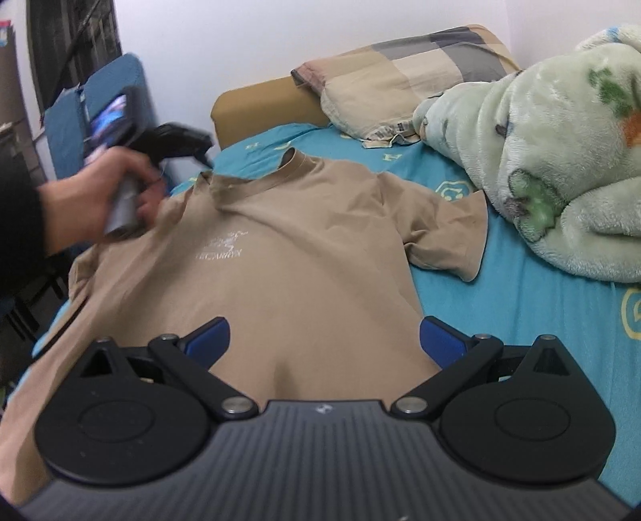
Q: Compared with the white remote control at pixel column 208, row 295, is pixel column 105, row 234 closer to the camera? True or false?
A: Not in frame
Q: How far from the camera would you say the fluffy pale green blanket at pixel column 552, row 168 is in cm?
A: About 21.5 centimetres
